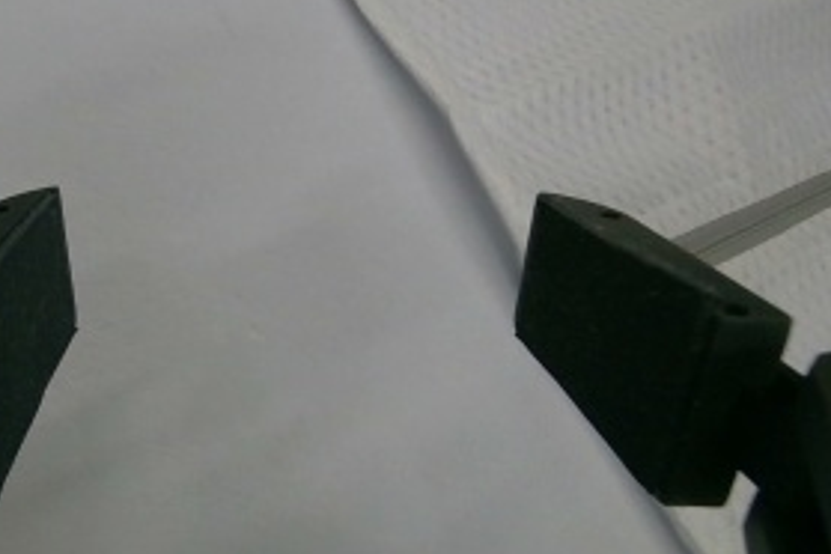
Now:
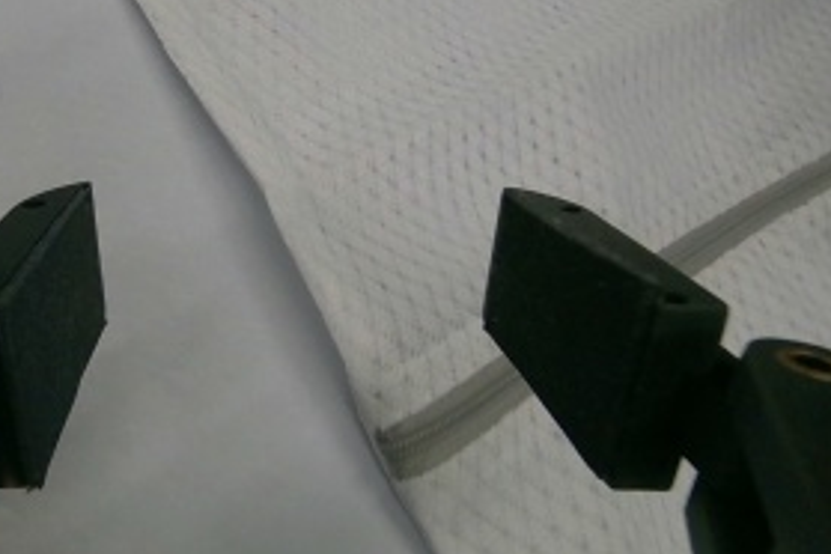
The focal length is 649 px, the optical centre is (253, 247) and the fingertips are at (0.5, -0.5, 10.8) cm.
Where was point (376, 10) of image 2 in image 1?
out of view
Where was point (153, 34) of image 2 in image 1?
out of view
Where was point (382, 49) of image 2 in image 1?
[530, 15]
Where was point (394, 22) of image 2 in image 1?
out of view
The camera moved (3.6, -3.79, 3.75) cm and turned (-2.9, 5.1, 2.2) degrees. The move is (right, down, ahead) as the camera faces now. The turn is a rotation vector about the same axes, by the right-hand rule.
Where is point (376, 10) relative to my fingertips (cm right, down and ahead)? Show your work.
Match in image 1: out of view, so can't triangulate
Depth ≈ 20.2 cm
Right of the camera = (x - centre x) × depth / focal length = (376 - 253) × 20.2 / 649 = 3.8 cm
Down from the camera = (y - centre y) × depth / focal length = (10 - 247) × 20.2 / 649 = -7.4 cm
From the fingertips = (right, down, depth) - fingertips = (3.8, -7.4, 20.2) - (0.5, -0.5, 10.8) = (3.3, -6.9, 9.4) cm
Would the fingertips close on that exact spot? no
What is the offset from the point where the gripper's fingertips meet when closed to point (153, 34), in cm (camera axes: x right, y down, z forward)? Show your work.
Match in image 1: out of view, so can't triangulate
Depth ≈ 17.8 cm
Right of the camera = (x - centre x) × depth / focal length = (153 - 253) × 17.8 / 649 = -2.7 cm
Down from the camera = (y - centre y) × depth / focal length = (34 - 247) × 17.8 / 649 = -5.8 cm
From the fingertips = (right, down, depth) - fingertips = (-2.7, -5.8, 17.8) - (0.5, -0.5, 10.8) = (-3.2, -5.3, 7.0) cm
Would the fingertips close on that exact spot? no
